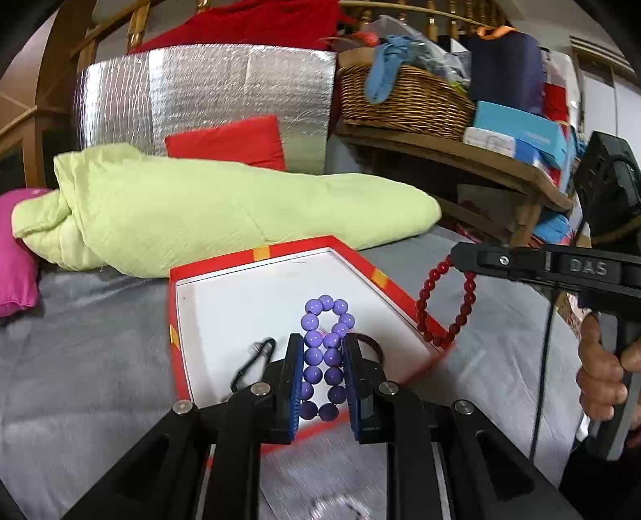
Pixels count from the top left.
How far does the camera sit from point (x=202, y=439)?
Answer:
Maybe 5.9 cm.
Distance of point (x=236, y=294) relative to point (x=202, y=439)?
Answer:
approx 26.8 cm
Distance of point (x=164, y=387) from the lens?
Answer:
19.2 cm, roughly.
